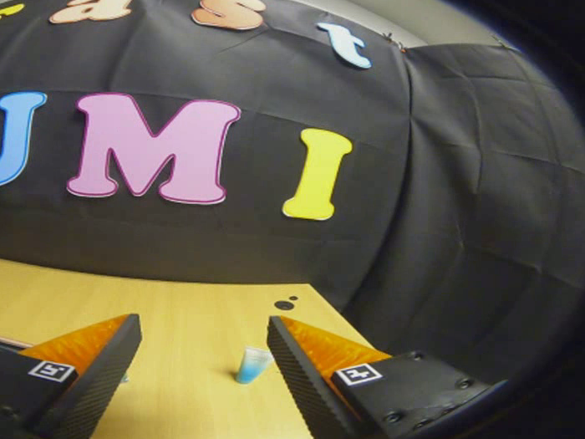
Can you tell how far the point at (130, 126) is from the camera? Give it in cm. Just the number.

42.8

Can you tell how far the point at (201, 235) is from the camera? Give it in cm. Just the number.

60.8

Can you tell how far the point at (1, 252) is from the camera? Give it in cm. Just the number.

32.8

Can you tell how far the point at (243, 267) is from the camera? Give it in cm. Just the number.

70.6

Can you tell how far the point at (91, 153) is from the camera? Give it in cm. Just the number.

40.2

Can you tell how far the point at (235, 388) is from the camera? Give it in cm. Just the number.

34.0

How long would a straight line from the point at (243, 267) to the point at (235, 388) be? Give it in cm. Just the number.

41.4

what's the real distance the point at (27, 104) to the point at (130, 126)
Give it in cm. Just the number.

30.0

